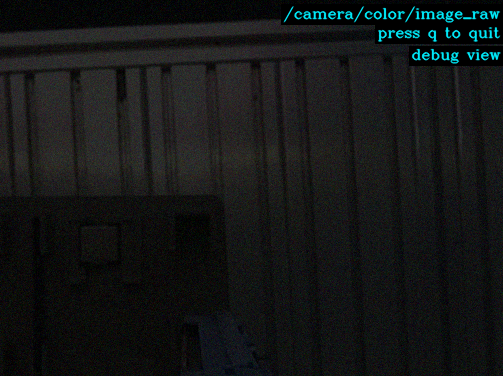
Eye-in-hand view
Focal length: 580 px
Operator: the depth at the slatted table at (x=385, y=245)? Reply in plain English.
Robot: Roughly 0.530 m from the viewpoint.
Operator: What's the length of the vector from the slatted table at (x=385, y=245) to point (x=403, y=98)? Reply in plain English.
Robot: Just about 0.134 m.
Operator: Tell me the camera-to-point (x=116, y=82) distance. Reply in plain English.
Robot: Depth: 0.511 m.
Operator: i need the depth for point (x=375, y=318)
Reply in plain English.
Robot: The camera is 0.523 m from point (x=375, y=318).
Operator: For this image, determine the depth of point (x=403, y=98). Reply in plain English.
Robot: The camera is 0.544 m from point (x=403, y=98).
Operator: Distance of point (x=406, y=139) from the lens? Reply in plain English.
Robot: Looks like 0.541 m.
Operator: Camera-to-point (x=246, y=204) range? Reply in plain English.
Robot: Looks like 0.517 m.
